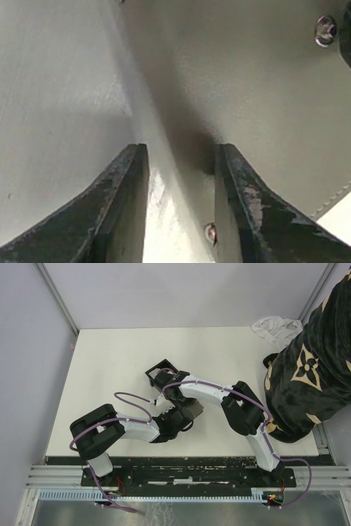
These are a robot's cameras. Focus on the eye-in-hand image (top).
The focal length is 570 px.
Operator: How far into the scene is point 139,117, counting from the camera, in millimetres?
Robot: 152 millimetres
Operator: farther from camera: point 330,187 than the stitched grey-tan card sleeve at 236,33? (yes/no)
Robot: yes
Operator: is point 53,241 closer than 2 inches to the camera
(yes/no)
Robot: no
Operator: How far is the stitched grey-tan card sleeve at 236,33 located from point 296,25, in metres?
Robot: 0.020 metres
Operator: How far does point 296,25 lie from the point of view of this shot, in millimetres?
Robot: 157 millimetres
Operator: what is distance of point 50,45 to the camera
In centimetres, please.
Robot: 13.5 centimetres
